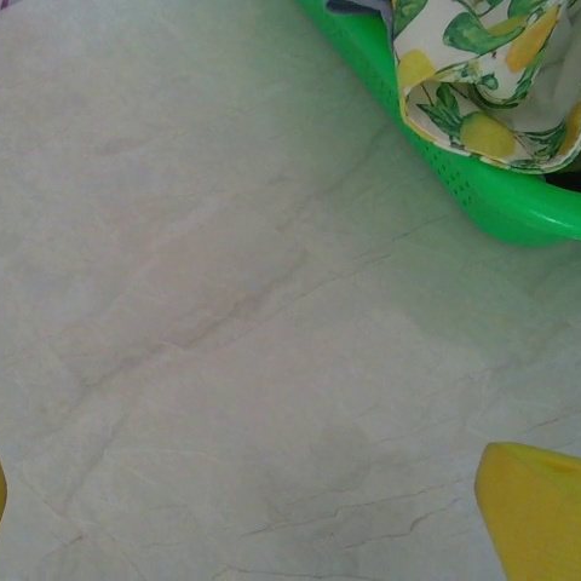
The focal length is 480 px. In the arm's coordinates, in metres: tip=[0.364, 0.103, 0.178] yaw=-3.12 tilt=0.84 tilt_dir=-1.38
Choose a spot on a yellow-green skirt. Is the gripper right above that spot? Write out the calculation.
Yellow-green skirt: at (477, 73)
Where the gripper would land: (299, 472)
Gap right in the picture ≈ 0.075 m
Gap up in the picture ≈ 0.119 m
Picture right, in the arm's axes = (cos(yaw), sin(yaw)) = (cos(-3.12), sin(-3.12)) = (-1.000, -0.022)
Picture up, in the arm's axes = (-sin(yaw), cos(yaw)) = (0.022, -1.000)
Move = gap right × picture right + gap up × picture up = 0.075 × (-1.000, -0.022) + 0.119 × (0.022, -1.000) = (-0.072, -0.121) m
Target = tip + move = (0.364, 0.103) + (-0.072, -0.121) = (0.292, -0.018) m
Length of the move = √((-0.072)² + (-0.121)²) = 0.141 m
Lined up (within 0.02 m)? 0.141 ≥ 0.02, so no
